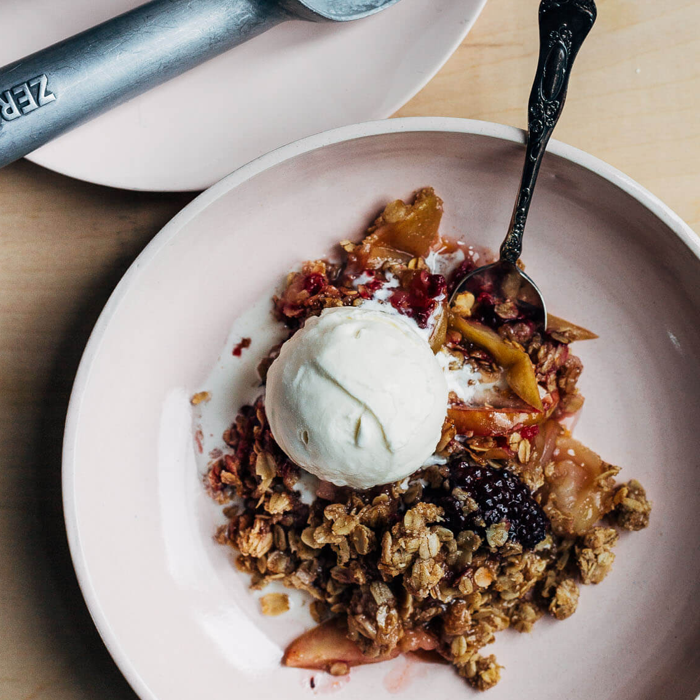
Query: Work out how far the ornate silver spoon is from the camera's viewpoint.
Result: 31.9 cm.
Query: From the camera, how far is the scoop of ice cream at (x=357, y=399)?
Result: 32.0 cm.
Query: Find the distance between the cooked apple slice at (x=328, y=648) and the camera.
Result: 35.1 cm.
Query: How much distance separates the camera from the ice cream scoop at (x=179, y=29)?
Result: 32.1 cm.
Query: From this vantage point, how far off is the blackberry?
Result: 33.3 cm.
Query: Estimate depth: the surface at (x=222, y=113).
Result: 34.0 cm.
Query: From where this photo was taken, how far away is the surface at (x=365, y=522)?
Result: 33.9 cm.
